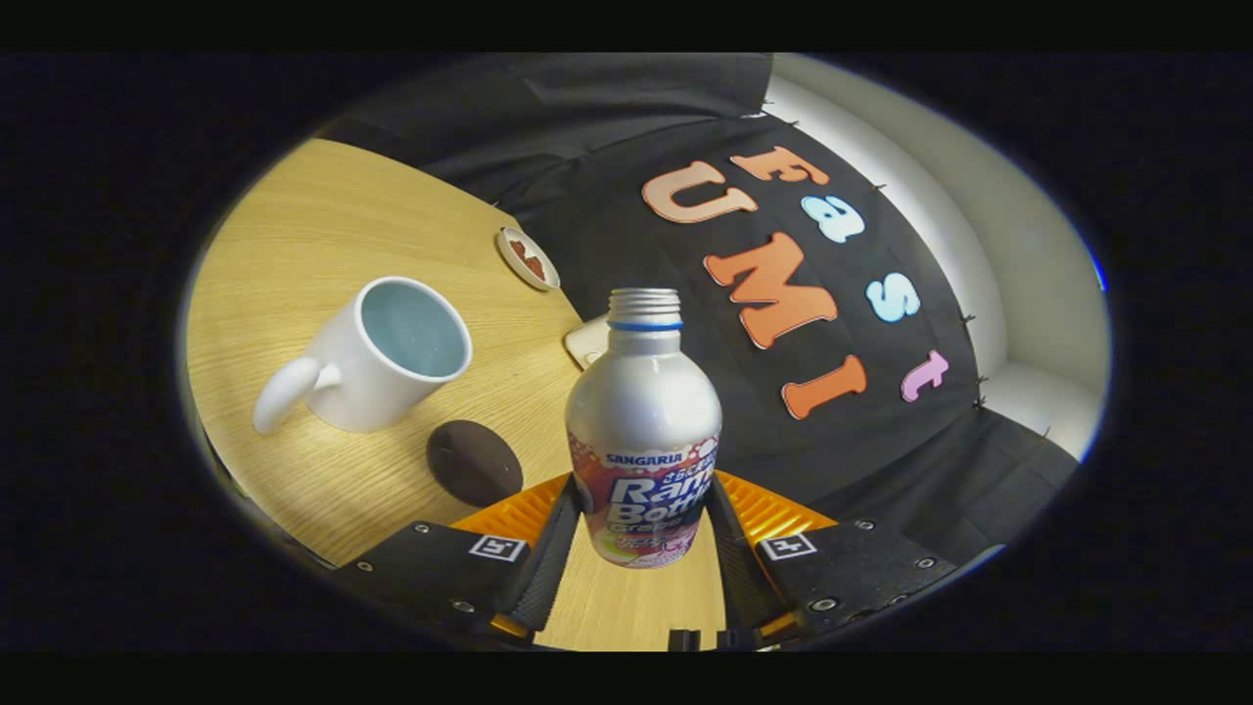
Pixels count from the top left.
### From this camera angle, which side of the bottle at (641, 407) should you search to find the white cup: left or right?
left

### Which has fewer pixel columns between it and the image's left edge: the white cup or the bottle at (641, 407)?
the white cup

### To stretch a string straight from the camera to one object, which needs the longer string, the bottle at (641, 407) or the white cup?
the white cup

